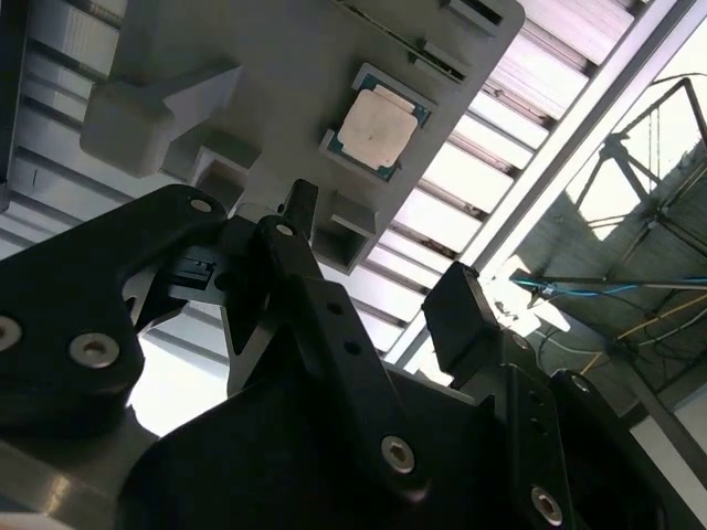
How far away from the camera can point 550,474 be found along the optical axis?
0.073 metres

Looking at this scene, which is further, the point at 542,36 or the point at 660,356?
the point at 660,356

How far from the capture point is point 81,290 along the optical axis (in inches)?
2.68

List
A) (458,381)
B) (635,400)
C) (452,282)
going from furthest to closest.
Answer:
(635,400)
(452,282)
(458,381)

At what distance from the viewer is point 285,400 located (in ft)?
0.241

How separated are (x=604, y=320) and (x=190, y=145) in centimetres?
142.6

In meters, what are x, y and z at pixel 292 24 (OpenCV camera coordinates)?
(-0.037, -0.148, 0.270)

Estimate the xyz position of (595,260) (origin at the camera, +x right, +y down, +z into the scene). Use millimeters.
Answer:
(722, -8, 1284)

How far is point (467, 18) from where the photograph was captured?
0.264 m

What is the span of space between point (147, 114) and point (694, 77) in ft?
4.322

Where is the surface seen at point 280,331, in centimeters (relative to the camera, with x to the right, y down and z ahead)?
(-1.5, 1.5, 9.2)

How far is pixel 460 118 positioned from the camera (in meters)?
0.295

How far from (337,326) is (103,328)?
3.9 centimetres

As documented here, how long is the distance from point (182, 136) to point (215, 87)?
6.9 centimetres

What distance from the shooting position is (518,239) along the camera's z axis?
13.58 inches

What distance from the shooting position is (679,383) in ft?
3.799

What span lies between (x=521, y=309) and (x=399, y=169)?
1166mm

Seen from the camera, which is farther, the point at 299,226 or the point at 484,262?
the point at 484,262

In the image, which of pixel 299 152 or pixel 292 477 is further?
pixel 299 152

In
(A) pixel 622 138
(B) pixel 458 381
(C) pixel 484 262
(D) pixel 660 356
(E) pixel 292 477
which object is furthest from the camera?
(D) pixel 660 356

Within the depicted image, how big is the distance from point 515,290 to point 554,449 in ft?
4.387

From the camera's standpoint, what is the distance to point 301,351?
0.272 ft

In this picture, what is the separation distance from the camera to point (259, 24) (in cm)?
27.1
